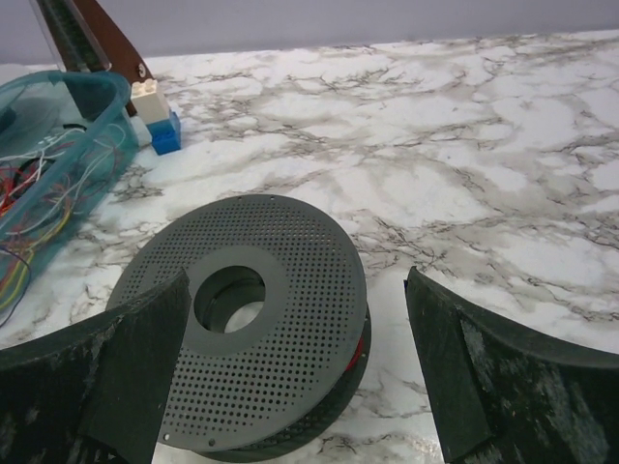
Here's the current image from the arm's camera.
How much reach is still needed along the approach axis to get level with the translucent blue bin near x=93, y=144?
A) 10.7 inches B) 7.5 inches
A
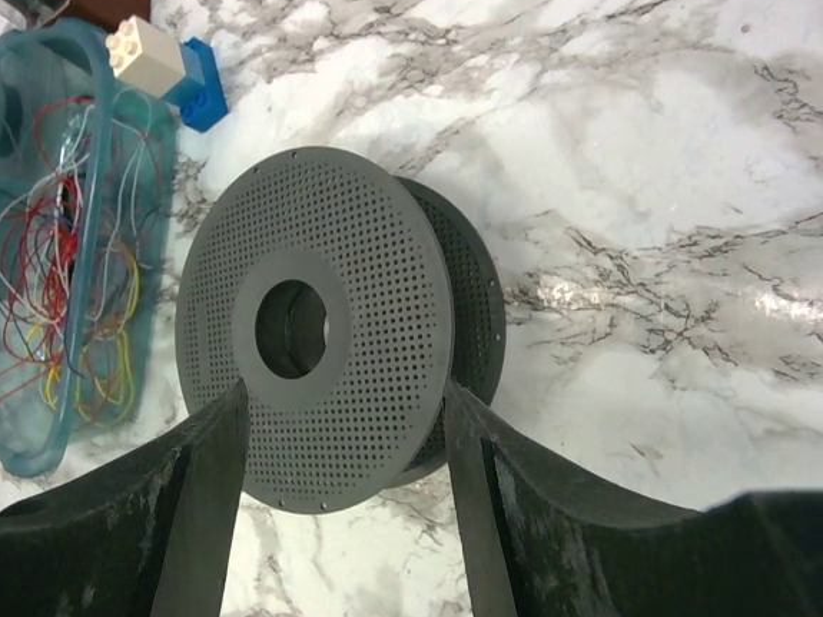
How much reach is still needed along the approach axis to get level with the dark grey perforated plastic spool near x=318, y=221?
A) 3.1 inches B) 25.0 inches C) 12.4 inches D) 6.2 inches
D
